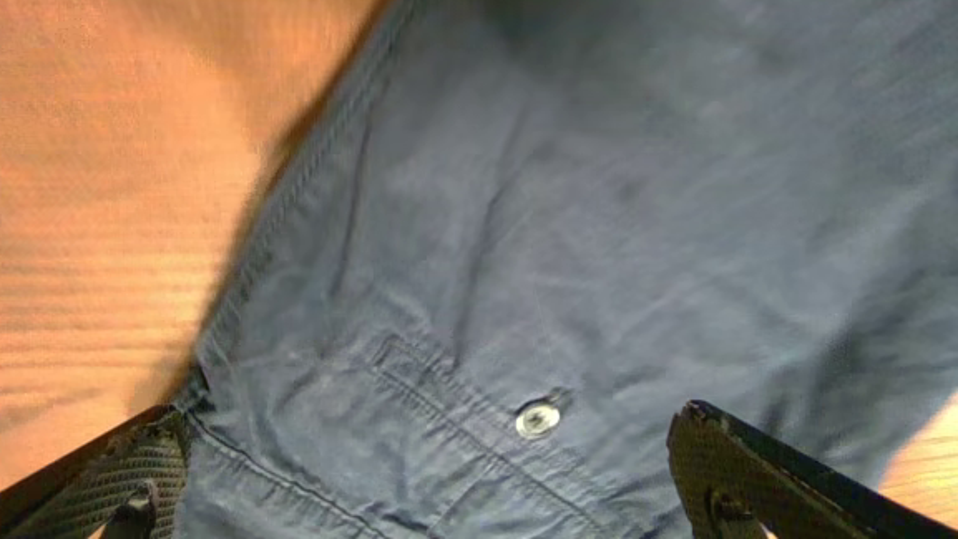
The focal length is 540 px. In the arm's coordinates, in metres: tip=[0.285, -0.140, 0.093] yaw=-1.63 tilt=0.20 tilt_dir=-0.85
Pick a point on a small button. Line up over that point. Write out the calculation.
Small button: at (538, 415)
Spot straight below the gripper: (387, 246)
Offset right in the image ≈ 0.061 m
Offset up in the image ≈ -0.077 m
Image right, in the arm's axes = (cos(yaw), sin(yaw)) = (cos(-1.63), sin(-1.63)) = (-0.059, -0.998)
Image up, in the arm's axes = (-sin(yaw), cos(yaw)) = (0.998, -0.059)
Move = offset right × image right + offset up × image up = 0.061 × (-0.059, -0.998) + (-0.077) × (0.998, -0.059) = (-0.080, -0.056) m
New position = tip + move = (0.285, -0.140) + (-0.080, -0.056) = (0.205, -0.196) m
Length of the move = √((-0.080)² + (-0.056)²) = 0.098 m
Lined up before moving (within 0.02 m)? 0.098 ≥ 0.02, so no
